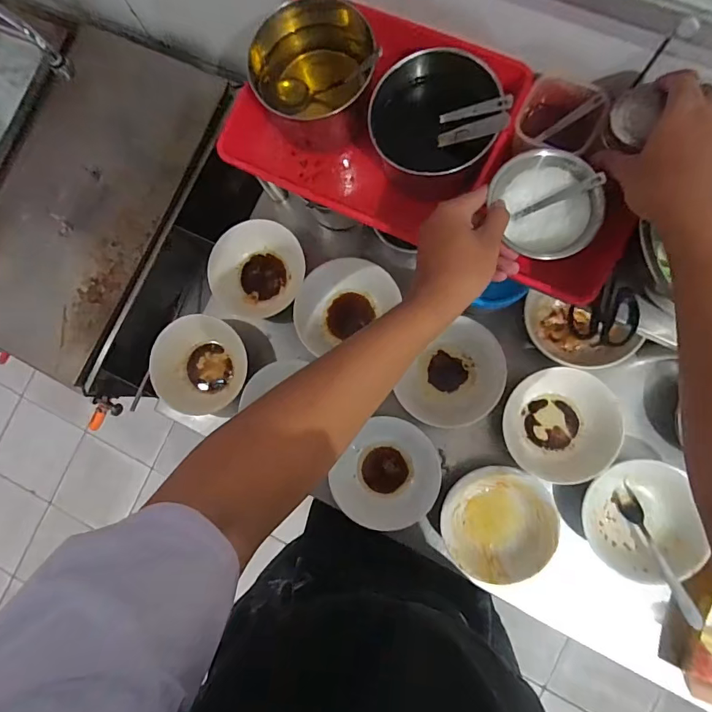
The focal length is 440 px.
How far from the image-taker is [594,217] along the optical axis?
455mm

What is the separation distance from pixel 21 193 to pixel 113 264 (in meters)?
0.236

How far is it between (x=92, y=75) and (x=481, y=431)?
0.920 m

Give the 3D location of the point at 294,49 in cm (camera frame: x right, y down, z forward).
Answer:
(-7.2, -35.3, 51.8)

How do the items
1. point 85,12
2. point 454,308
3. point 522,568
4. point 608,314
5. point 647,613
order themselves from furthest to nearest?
1. point 85,12
2. point 647,613
3. point 522,568
4. point 608,314
5. point 454,308

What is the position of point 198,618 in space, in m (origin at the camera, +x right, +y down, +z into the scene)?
(-0.098, 0.163, 0.262)

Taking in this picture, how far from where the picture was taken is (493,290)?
60.7 centimetres

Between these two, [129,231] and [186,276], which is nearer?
[129,231]

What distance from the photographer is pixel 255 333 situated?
27.43 inches

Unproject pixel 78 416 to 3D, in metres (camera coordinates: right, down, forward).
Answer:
(-1.215, 0.267, 1.873)

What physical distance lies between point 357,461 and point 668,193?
1.566 ft

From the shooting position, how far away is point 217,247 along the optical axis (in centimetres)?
69.1

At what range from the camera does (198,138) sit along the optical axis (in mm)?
764

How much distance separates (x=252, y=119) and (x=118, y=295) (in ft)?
1.277

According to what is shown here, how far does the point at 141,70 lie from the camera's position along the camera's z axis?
81.0 centimetres

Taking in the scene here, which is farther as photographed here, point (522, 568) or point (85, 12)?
point (85, 12)

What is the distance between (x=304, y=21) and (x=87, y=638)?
58.2 centimetres

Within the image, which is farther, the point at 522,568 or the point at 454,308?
the point at 522,568

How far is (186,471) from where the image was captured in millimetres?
332

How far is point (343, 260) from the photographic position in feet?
2.216

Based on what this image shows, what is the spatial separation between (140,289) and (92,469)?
120.4 centimetres

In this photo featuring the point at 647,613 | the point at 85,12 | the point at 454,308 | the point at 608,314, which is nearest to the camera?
the point at 454,308

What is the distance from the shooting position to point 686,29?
1.277 feet
